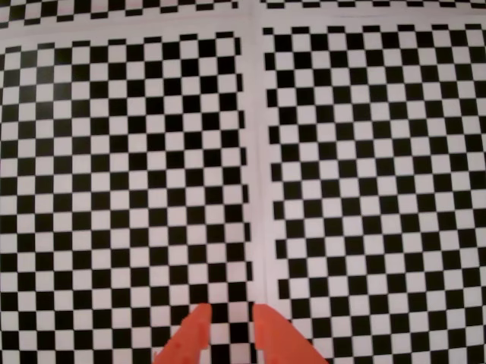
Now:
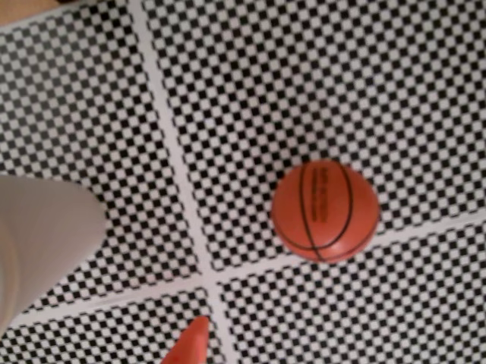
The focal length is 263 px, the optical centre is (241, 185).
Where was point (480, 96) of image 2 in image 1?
out of view
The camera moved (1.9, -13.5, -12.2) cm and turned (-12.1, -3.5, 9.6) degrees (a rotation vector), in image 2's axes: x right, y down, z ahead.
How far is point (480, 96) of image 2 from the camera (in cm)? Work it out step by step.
In image 1: out of view, so can't triangulate
Depth by eye ≈ 17.4 cm
